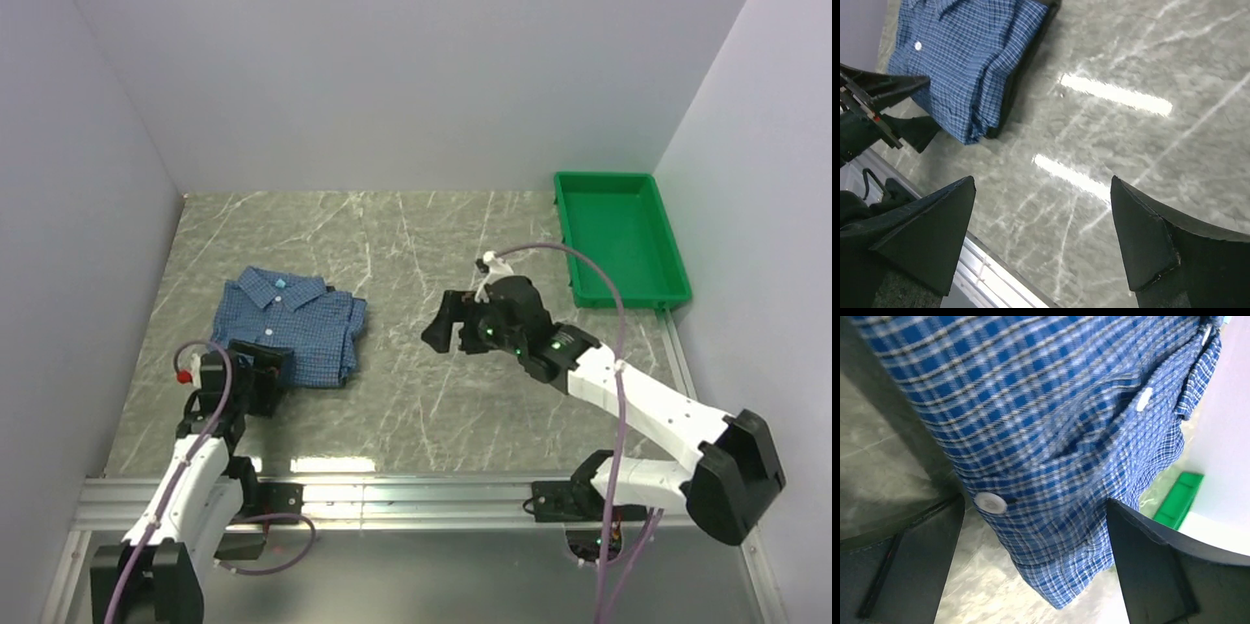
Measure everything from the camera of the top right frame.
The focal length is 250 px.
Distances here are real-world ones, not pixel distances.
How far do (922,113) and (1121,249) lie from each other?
18.63 inches

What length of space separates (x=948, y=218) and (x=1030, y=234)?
251 millimetres

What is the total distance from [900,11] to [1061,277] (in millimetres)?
503

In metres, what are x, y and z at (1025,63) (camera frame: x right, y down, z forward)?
(-0.035, -0.125, 0.354)

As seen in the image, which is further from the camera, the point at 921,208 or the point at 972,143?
the point at 972,143

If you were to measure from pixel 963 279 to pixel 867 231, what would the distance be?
1.336 feet

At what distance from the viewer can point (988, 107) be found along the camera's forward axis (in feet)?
1.059

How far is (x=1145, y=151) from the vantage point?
0.886 ft

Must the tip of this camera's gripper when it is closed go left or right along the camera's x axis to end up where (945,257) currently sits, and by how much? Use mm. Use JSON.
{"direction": "left", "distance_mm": 40}

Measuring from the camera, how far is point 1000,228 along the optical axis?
0.378 meters

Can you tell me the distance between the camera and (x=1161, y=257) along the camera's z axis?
79 millimetres

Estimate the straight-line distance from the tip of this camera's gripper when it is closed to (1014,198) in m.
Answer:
0.224

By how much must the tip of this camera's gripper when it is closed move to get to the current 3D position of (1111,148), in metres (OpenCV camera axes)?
(0.076, -0.023, 0.141)

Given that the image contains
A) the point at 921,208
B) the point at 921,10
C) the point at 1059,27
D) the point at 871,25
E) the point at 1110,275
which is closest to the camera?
the point at 921,208

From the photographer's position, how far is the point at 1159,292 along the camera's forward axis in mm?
82

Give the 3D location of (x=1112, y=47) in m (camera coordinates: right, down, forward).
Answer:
(0.072, -0.122, 0.290)

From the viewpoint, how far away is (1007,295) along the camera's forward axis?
36.8 cm

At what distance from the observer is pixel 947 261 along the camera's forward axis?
0.366ft

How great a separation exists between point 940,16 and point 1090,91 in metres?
0.233

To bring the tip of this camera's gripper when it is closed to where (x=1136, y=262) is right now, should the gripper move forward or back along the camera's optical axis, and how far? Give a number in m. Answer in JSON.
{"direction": "back", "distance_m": 0.047}

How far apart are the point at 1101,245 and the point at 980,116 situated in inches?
8.63

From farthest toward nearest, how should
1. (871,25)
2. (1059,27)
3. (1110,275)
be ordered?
(871,25) → (1059,27) → (1110,275)

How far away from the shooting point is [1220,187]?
234 mm

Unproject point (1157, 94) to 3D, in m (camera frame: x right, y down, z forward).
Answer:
(0.112, -0.061, 0.264)

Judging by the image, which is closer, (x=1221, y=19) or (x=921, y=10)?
(x=1221, y=19)

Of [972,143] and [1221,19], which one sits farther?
[972,143]

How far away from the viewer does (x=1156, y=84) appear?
265mm
